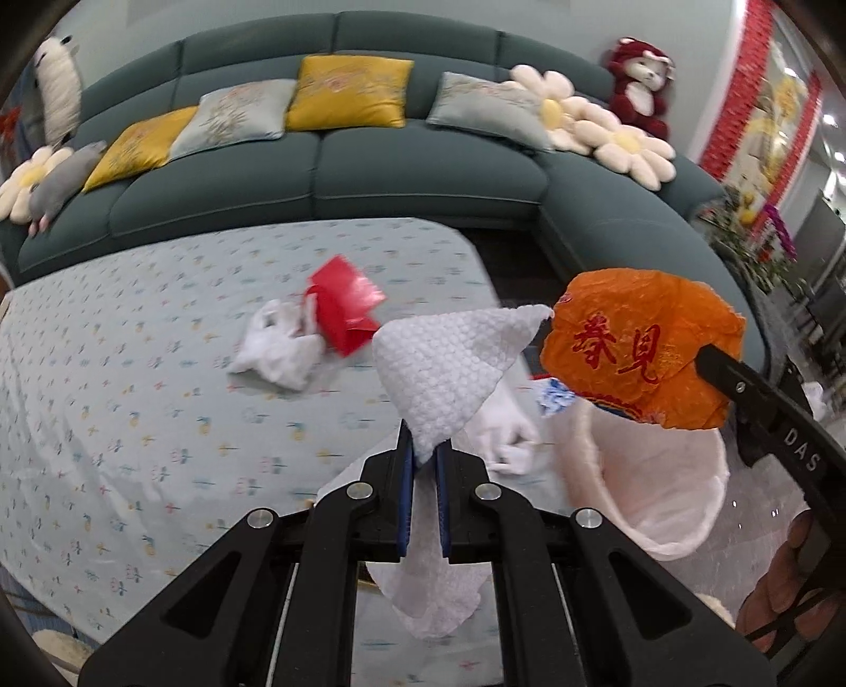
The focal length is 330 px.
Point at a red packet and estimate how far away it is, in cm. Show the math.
Location: (345, 291)
Endpoints: (320, 327), (369, 281)
Size in the image = √((369 − 320)² + (327 − 281)²) = 67 px
Physical size ≈ 6.8 cm
Depth = focal length × physical size ÷ size in the image = 330 × 6.8 ÷ 67 = 33.5 cm
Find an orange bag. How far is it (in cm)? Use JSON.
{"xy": [627, 337], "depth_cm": 15.8}
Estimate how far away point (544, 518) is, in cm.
6.8
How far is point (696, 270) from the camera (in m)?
0.646
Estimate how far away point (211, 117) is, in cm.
69.5
